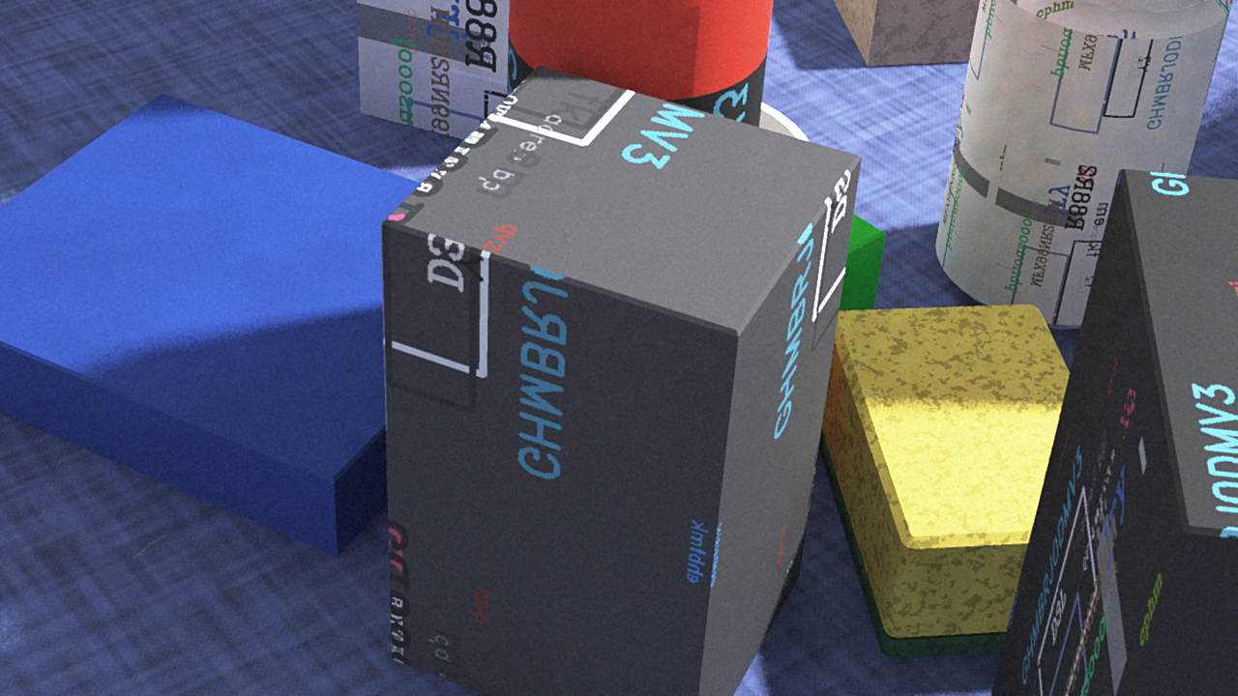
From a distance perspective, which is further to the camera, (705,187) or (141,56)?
(141,56)

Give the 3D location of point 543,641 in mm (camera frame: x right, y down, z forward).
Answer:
(-16, 64, 438)

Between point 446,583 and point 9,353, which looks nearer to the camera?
point 446,583

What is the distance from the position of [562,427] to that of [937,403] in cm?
12.5

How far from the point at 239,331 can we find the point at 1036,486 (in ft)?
0.67

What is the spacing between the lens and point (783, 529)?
1.499ft

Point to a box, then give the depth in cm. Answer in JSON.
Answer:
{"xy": [606, 391], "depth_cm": 38.8}

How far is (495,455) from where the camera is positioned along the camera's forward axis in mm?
411

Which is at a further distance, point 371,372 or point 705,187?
point 371,372

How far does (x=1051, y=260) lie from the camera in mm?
556

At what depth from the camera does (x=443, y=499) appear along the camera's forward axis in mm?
425

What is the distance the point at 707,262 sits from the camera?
0.38 meters

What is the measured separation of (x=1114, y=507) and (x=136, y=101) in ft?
1.32

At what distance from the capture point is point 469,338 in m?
0.40

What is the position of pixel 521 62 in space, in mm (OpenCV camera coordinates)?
(-22, -64, 456)

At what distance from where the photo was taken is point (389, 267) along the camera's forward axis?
394 mm

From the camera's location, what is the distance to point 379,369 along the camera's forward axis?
1.663 ft

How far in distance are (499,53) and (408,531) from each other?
22.0 cm
